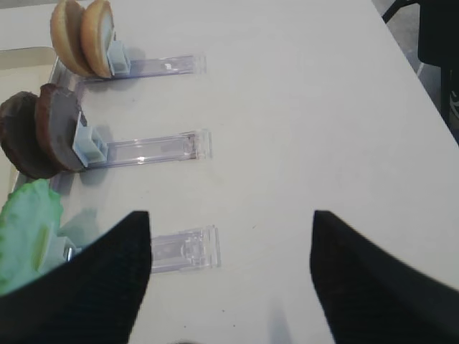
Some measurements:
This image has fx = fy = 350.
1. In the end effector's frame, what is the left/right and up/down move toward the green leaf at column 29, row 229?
154 mm to the left; 80 mm down
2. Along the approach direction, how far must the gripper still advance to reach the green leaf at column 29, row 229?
~128 mm
